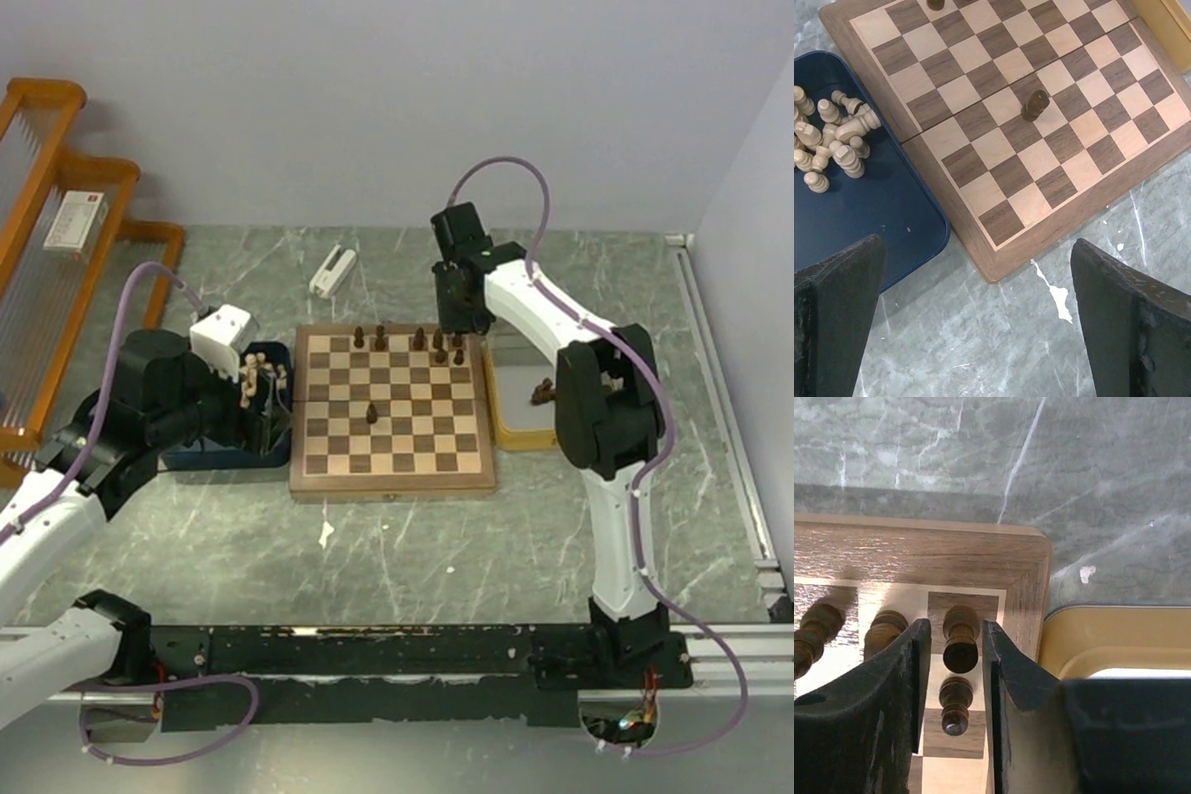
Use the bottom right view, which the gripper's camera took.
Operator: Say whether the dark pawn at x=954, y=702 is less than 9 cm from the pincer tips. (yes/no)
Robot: Yes
